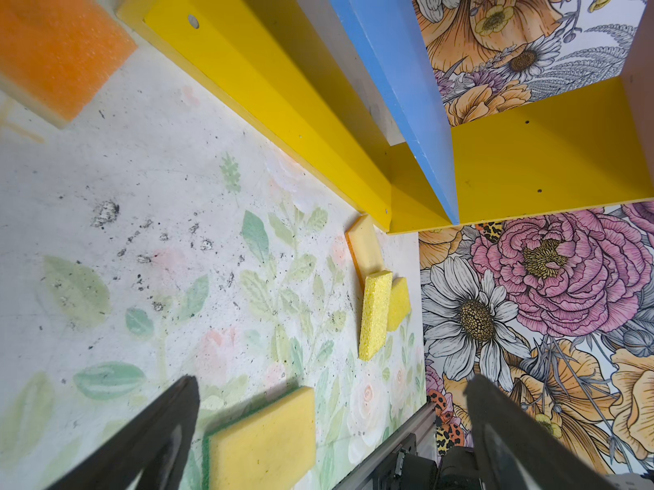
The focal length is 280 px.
Homework: in the wrist camera image, how far above or below the gripper axis is the pale yellow sponge seen at (263, 451) (m)?
0.167 m down
Lateral offset, tool tip to the orange sponge seen at (48, 50) (m)?
0.149 m to the left
In this picture, the pale yellow sponge seen at (263, 451) is left of the gripper or right?
left
Estimate the distance from the camera to the orange sponge seen at (48, 50). (in m)
0.145 m
Give the depth of the pale yellow sponge seen at (263, 451) relative to the camera. (in m)
0.230 m
